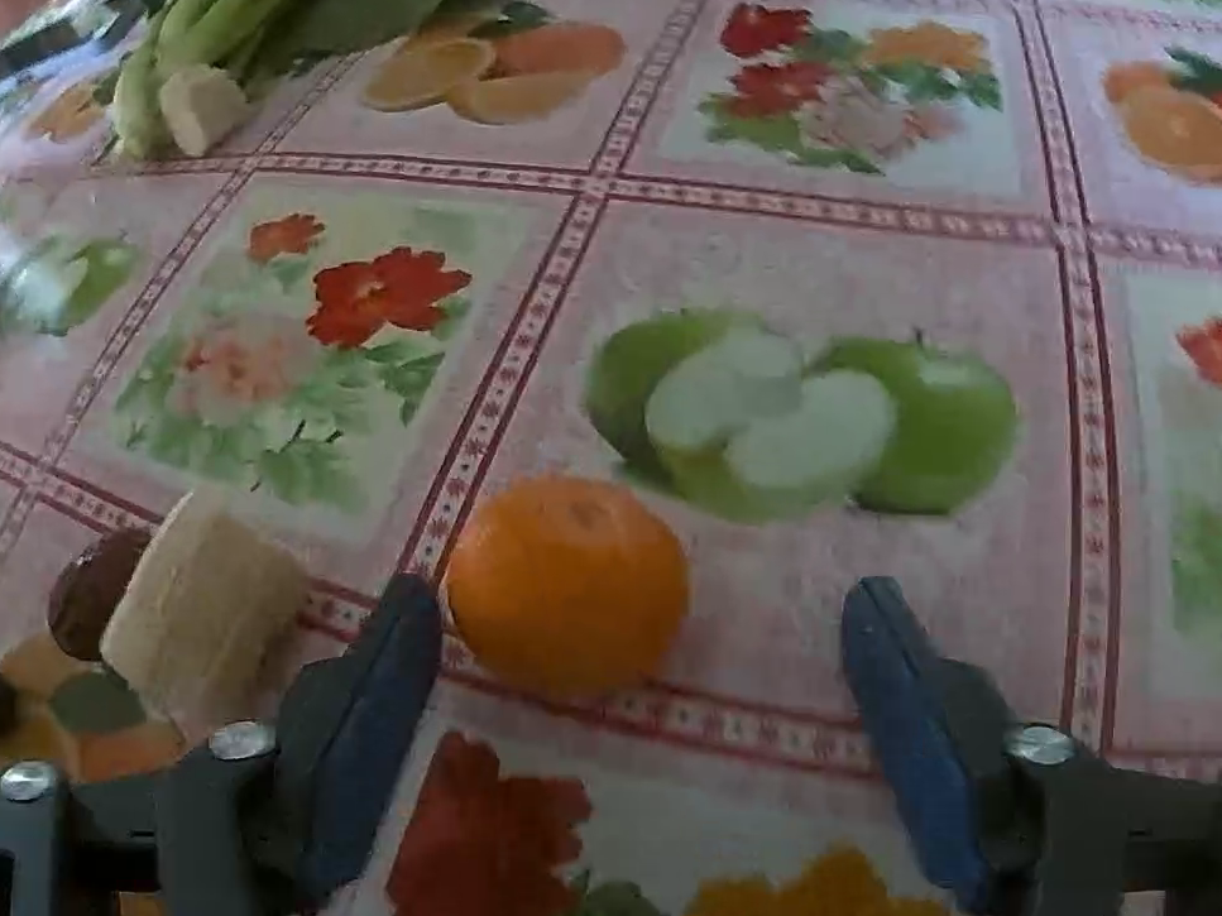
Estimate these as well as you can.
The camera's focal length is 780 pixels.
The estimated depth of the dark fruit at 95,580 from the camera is 12 cm.
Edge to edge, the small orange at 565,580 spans 3 cm.
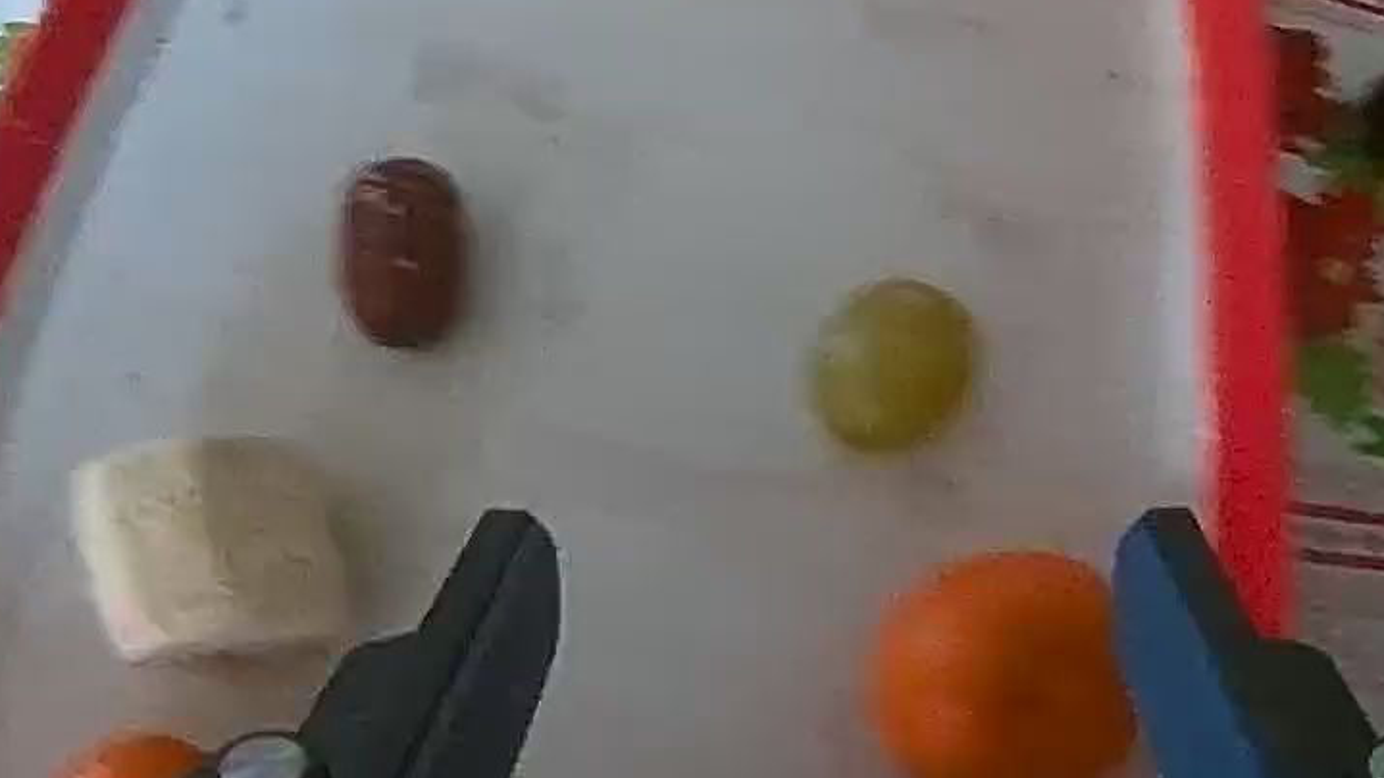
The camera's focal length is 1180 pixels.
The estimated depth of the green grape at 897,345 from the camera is 16 cm.
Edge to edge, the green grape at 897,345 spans 2 cm.
